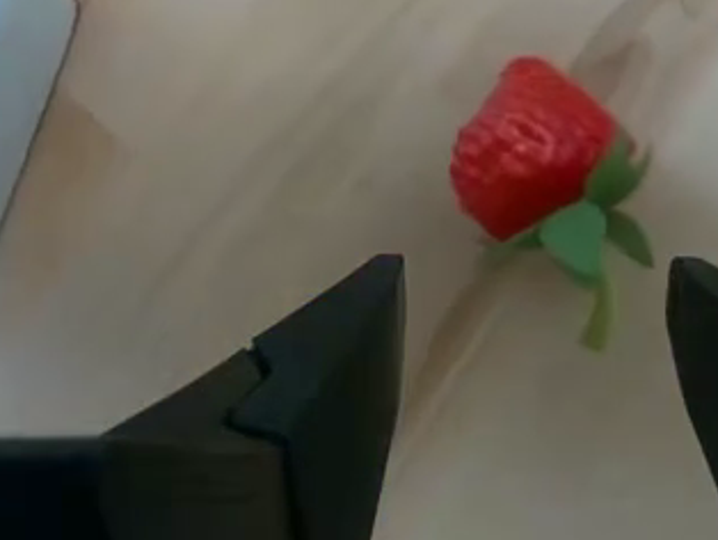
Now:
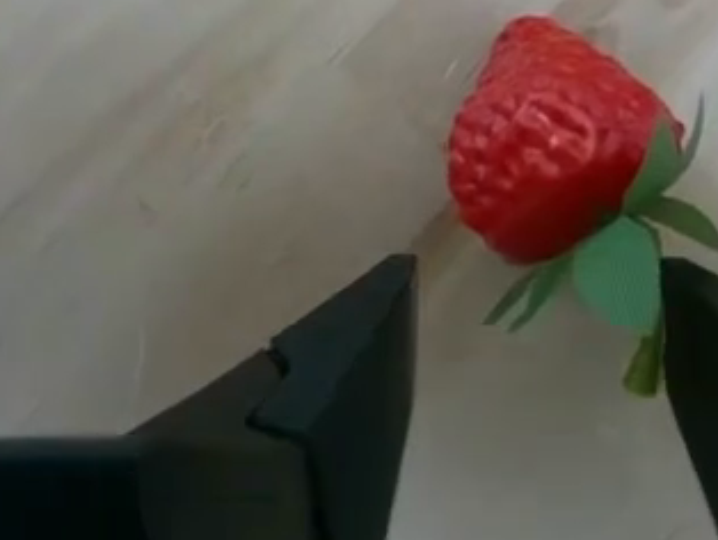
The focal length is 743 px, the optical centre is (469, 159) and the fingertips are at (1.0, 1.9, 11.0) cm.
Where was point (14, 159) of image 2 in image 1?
[197, 189]
